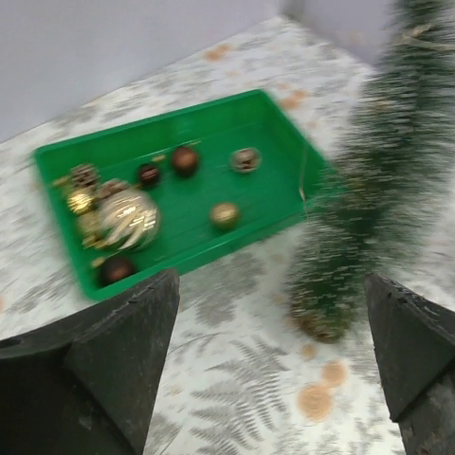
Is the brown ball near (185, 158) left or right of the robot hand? left
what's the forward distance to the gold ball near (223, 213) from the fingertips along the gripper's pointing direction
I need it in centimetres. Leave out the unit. 26
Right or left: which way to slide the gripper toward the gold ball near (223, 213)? left
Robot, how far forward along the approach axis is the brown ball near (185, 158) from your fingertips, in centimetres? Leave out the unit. 35
